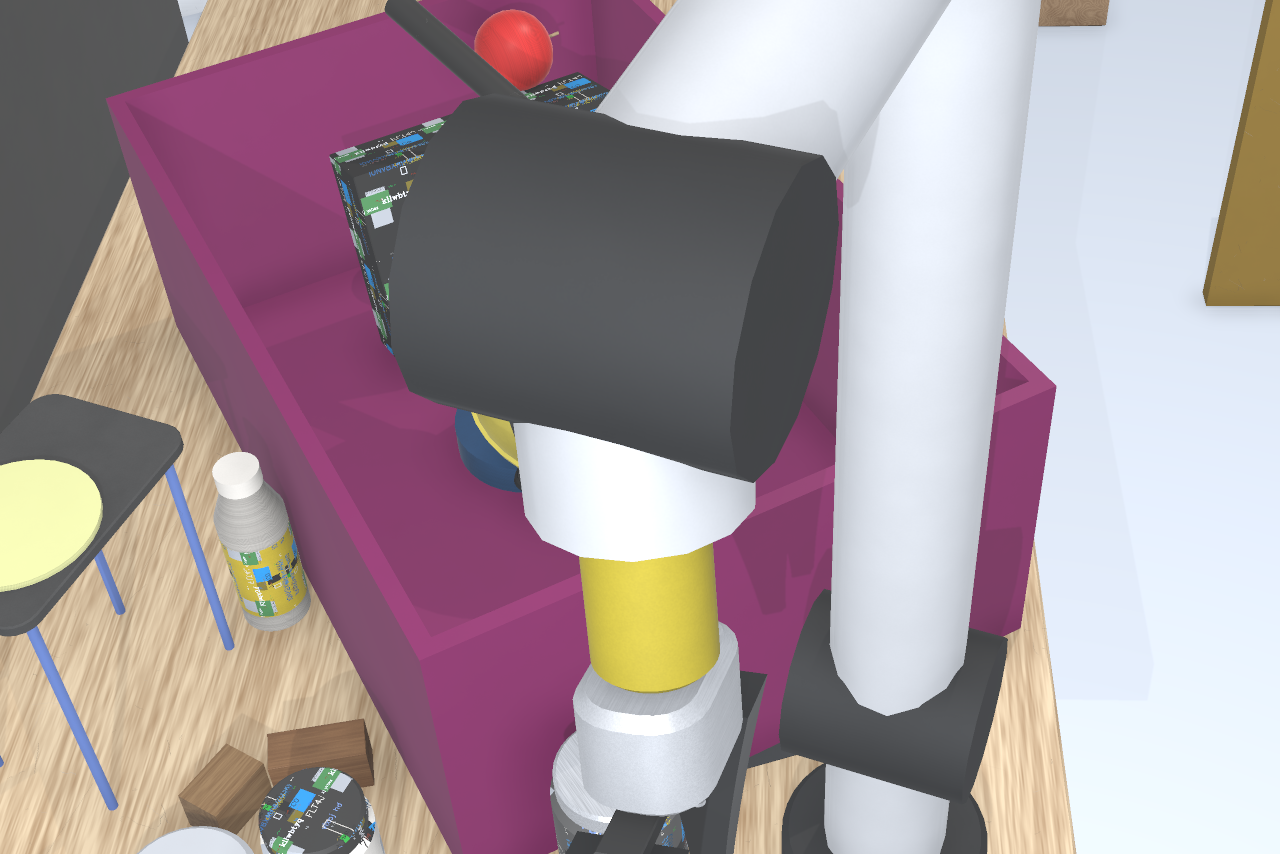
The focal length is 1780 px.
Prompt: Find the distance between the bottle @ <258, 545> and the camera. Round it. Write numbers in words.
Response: forty-six inches

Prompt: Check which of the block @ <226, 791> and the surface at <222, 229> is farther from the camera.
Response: the surface at <222, 229>

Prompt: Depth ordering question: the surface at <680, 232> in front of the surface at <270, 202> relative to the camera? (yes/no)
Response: yes

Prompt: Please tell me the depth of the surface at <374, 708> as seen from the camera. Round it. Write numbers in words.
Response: forty-six inches

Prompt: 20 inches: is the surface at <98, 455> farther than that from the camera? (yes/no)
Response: yes

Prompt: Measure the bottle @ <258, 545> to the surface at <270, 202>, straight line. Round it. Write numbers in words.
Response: fourteen inches

